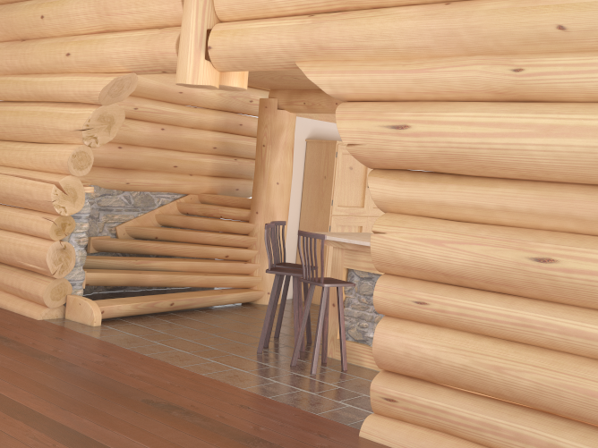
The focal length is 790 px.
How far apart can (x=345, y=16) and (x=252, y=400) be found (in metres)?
3.16

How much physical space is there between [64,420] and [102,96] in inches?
152

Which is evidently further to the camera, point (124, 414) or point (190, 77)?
point (190, 77)

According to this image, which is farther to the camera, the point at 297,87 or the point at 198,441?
the point at 297,87

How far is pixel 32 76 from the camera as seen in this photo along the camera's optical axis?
9237 mm

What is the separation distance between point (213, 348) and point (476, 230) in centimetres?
374

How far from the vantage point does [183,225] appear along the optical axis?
1147 centimetres

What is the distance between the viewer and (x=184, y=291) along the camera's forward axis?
465 inches

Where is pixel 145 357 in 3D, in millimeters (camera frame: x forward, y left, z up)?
(7599, 1457, -1262)

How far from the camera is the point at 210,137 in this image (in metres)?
12.0

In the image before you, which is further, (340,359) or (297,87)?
(297,87)

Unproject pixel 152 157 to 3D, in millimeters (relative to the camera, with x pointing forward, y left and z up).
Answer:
(11193, 2072, 939)

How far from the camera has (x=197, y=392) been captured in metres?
6.59

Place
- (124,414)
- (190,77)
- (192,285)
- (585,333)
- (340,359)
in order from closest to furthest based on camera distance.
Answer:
(585,333)
(124,414)
(190,77)
(340,359)
(192,285)

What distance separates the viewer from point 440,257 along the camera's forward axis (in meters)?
5.48

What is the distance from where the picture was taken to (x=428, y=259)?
5.54 meters

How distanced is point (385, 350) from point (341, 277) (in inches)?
97.0

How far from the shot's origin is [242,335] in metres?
8.98

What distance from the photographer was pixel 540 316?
5053 millimetres

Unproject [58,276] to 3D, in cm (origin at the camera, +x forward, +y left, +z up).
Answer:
(885, 267, -58)

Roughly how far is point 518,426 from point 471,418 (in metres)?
0.33

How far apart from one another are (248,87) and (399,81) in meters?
7.06

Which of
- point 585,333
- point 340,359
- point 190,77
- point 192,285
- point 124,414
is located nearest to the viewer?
point 585,333
